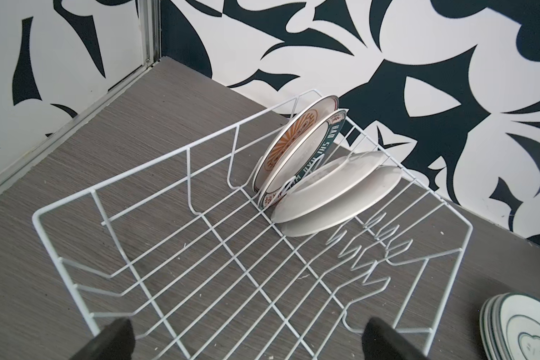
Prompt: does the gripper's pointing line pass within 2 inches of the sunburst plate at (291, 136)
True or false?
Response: False

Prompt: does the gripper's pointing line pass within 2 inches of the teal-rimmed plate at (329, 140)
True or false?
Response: False

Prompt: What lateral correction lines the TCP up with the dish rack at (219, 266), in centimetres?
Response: Left by 3.3 centimetres

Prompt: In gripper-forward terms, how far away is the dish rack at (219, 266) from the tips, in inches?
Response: 8.0 inches

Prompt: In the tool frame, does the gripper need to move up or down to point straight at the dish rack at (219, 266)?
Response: Down

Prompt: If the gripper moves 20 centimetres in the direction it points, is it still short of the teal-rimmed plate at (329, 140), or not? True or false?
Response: True

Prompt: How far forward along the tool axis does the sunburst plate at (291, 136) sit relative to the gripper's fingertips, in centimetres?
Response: 25.5 centimetres

